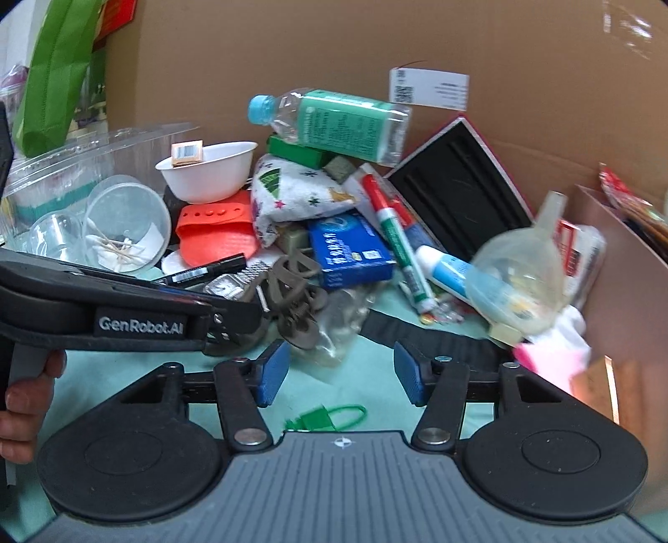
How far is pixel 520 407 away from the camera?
0.061 meters

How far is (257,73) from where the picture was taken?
320 millimetres

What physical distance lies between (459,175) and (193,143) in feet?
0.843

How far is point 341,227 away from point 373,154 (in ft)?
0.237

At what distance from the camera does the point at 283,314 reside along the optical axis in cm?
19.2

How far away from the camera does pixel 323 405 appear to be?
0.559 feet

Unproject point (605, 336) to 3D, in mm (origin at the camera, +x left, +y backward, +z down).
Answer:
(-198, -169, 50)

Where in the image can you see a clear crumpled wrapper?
(342, 322)

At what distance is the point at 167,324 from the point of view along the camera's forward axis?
3.99 inches

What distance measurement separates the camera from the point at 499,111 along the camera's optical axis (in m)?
0.261

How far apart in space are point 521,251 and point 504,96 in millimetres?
174

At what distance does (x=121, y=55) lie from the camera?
1.176 ft

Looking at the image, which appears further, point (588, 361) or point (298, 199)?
point (298, 199)

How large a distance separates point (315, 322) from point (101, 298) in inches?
5.49

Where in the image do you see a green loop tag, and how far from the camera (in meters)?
[330,417], 0.158 meters

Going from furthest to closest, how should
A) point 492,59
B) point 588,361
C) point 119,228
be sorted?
point 119,228, point 492,59, point 588,361

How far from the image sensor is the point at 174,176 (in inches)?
10.58

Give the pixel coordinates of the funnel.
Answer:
[522, 276]

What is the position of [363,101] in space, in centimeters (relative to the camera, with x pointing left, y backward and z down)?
(-1.8, -24.6, -14.9)

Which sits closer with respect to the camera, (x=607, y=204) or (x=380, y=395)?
(x=380, y=395)
